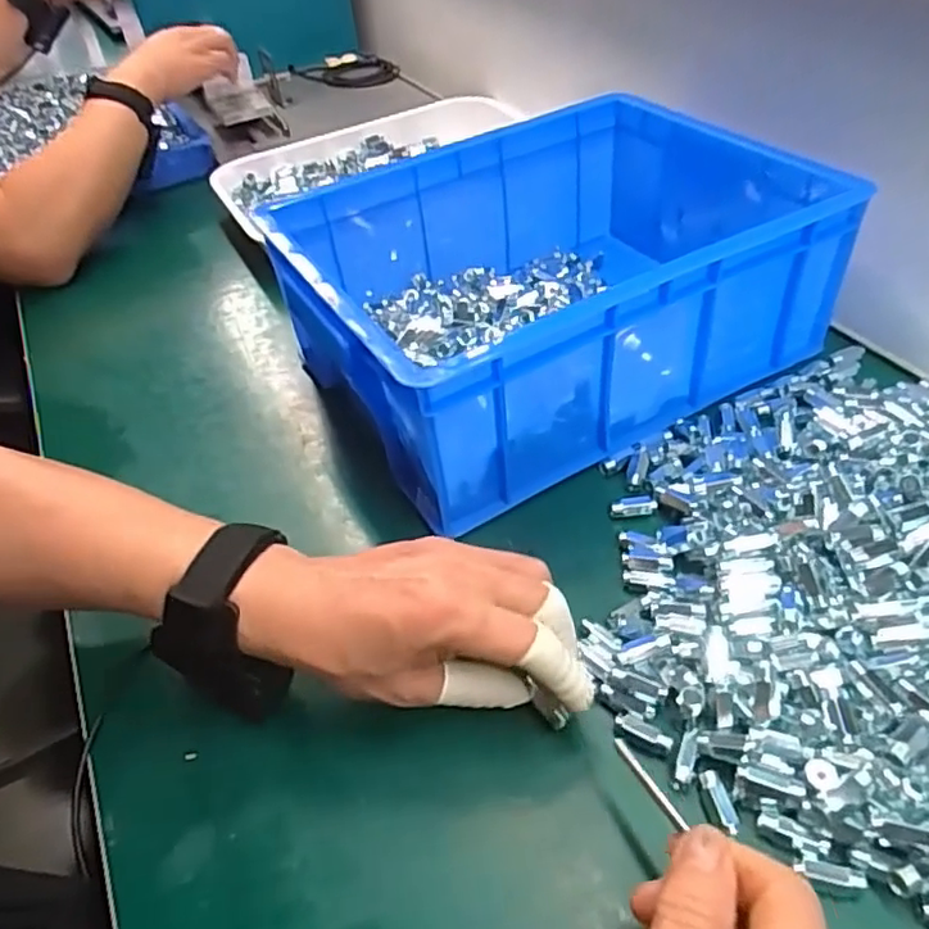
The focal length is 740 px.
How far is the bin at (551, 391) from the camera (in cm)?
54.2
